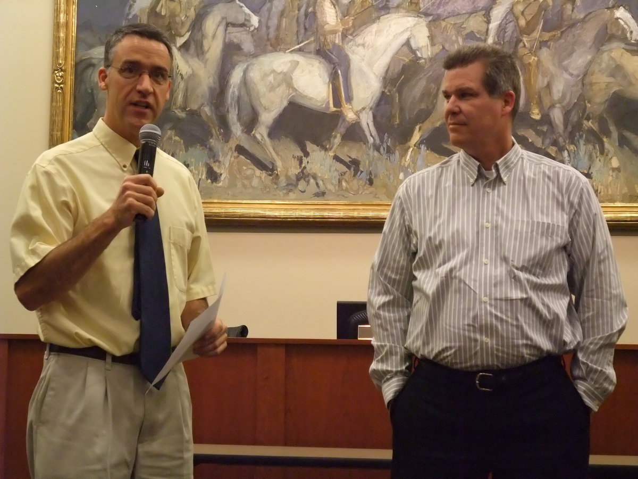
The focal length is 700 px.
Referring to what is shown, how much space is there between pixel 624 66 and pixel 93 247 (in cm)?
377

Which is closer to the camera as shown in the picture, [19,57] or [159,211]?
[159,211]

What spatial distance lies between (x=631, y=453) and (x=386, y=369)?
1.70m

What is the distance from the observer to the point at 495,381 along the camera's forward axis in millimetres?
1729

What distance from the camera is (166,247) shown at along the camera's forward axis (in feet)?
5.88

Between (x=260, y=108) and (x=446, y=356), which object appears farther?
(x=260, y=108)

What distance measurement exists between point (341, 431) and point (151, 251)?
1712 mm

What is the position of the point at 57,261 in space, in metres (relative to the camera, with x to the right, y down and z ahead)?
(-0.57, 0.05, 1.52)

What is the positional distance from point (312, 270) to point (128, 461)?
2.75 metres

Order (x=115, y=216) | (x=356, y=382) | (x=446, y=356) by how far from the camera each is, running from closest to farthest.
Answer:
(x=115, y=216)
(x=446, y=356)
(x=356, y=382)

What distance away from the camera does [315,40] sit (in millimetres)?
4359

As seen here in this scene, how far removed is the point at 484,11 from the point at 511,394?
3.20m

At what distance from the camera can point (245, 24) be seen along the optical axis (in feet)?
14.4

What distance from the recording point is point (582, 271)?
192cm

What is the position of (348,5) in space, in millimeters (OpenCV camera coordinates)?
(186, -1470, 4375)

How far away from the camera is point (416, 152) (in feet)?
14.1

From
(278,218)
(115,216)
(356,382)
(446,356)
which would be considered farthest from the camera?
(278,218)

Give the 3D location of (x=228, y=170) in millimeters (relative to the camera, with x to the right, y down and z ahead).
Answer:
(-563, -433, 4344)

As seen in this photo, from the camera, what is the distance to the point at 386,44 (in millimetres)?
4340

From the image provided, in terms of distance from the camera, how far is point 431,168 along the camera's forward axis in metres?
2.05

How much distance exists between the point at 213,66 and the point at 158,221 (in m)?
2.84

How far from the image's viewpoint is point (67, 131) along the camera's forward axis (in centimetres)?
439

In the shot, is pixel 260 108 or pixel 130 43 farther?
pixel 260 108
